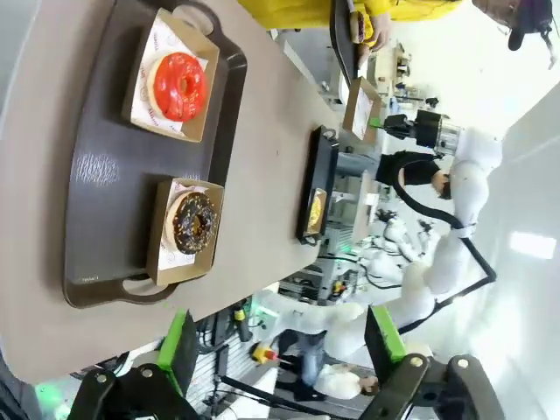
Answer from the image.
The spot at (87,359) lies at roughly 32.5 cm from the camera.
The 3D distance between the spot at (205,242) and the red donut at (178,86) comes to 23.2 cm.
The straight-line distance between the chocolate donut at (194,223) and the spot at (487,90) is 482.2 cm.
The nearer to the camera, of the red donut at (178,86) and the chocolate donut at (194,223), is the red donut.
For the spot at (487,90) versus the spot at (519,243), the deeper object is the spot at (487,90).
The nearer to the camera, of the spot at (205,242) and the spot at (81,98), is the spot at (81,98).
